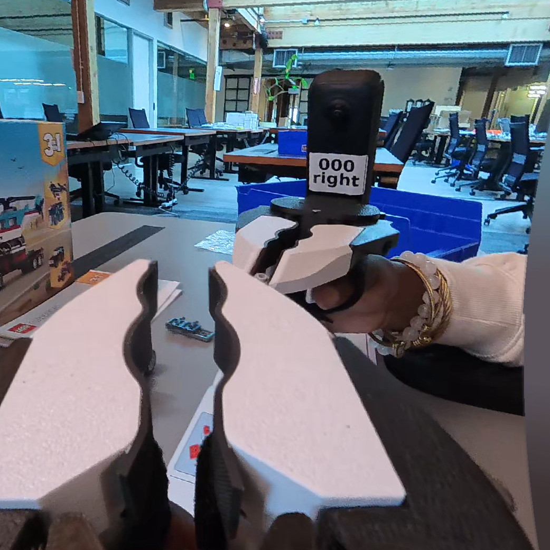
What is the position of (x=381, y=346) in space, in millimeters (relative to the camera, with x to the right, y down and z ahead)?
(82, 60, 374)

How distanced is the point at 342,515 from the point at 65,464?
4.2 centimetres

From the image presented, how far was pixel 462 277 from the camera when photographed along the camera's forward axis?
34.9cm

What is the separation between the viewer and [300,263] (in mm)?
212

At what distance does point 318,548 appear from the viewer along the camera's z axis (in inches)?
2.50

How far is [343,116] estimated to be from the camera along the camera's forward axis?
0.29 m

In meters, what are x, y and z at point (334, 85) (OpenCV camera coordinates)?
(0.032, -0.116, 0.284)

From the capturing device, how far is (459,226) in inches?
27.38

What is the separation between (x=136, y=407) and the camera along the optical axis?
7.3cm

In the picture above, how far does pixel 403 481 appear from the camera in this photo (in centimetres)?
6.9

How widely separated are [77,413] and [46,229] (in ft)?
1.38

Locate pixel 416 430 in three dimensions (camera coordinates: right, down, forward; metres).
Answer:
(0.023, 0.027, 0.079)

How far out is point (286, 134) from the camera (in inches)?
83.52

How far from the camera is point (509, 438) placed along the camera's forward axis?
326 millimetres
